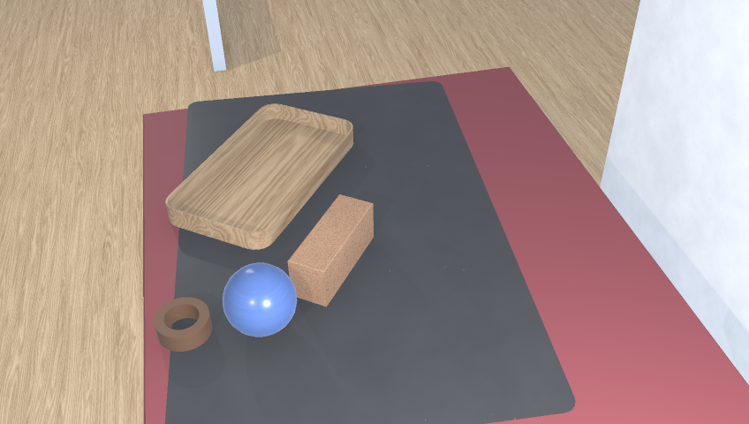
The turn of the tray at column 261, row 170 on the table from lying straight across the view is 66 deg.
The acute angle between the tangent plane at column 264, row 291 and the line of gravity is 55 deg.
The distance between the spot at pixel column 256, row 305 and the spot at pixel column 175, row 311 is 9.9 cm.
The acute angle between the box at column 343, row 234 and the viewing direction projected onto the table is 25 deg.
